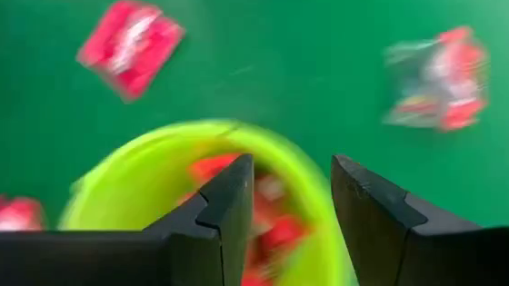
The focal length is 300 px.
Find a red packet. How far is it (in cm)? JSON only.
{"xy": [128, 48], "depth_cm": 28.2}
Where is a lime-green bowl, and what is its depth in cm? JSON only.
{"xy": [130, 190], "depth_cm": 18.2}
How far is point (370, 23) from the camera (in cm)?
25.8
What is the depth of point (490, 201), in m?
0.228
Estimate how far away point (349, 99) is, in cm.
25.4
